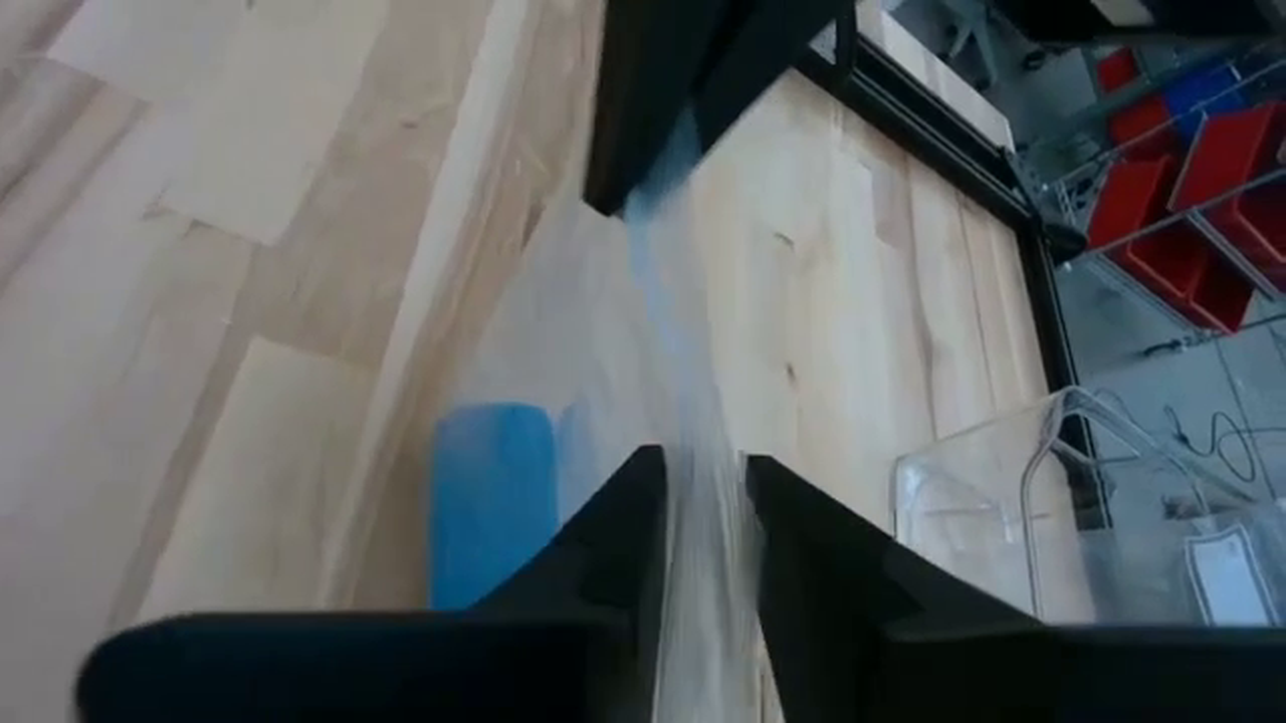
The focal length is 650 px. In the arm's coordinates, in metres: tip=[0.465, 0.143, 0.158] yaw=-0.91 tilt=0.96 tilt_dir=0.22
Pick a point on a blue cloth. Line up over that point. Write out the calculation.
Blue cloth: pixel (471, 549)
Where the gripper would land: (451, 590)
Offset right in the picture ≈ 0.003 m
Offset up in the picture ≈ 0.013 m
Picture right, in the arm's axes = (cos(yaw), sin(yaw)) = (cos(-0.91), sin(-0.91)) = (0.614, -0.790)
Picture up, in the arm's axes = (-sin(yaw), cos(yaw)) = (0.790, 0.614)
Move = offset right * picture right + offset up * picture up = 0.003 * (0.614, -0.790) + 0.013 * (0.790, 0.614) = (0.012, 0.006) m
New position = tip + move = (0.465, 0.143) + (0.012, 0.006) = (0.477, 0.149) m
Distance to move = sqrt(0.012^2 + 0.006^2) = 0.013 m
Already lined up (within 0.02 m)? 0.013 < 0.02, so yes
